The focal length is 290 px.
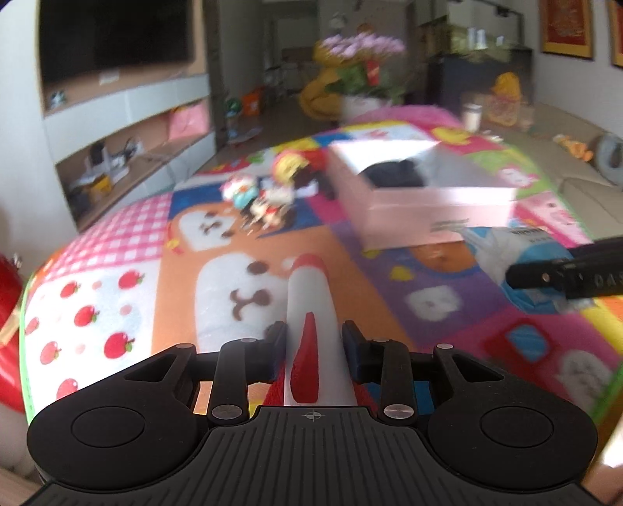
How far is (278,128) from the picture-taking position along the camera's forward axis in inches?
118.01

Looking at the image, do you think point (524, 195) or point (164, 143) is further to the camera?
point (164, 143)

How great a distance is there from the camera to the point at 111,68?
1.01 m

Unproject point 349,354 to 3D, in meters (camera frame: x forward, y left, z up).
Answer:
(0.115, -0.015, -0.040)

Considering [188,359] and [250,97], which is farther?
[250,97]

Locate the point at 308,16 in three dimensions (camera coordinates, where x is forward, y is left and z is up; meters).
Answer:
(4.185, 0.078, 4.601)

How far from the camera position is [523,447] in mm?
39

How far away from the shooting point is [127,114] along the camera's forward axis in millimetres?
1142

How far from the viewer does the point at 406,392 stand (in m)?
0.07

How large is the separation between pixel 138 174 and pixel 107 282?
1427mm

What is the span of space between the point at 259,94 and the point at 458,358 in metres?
4.82

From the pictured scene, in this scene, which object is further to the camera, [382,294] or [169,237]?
[169,237]

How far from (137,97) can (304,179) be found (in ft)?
4.67

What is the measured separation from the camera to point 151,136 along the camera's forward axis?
69.47 inches

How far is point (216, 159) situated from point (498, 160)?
212.6cm

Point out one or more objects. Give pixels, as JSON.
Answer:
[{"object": "toy rocket", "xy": [309, 295]}]

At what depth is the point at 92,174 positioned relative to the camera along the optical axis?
1.10 meters

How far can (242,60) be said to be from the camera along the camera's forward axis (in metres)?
3.52
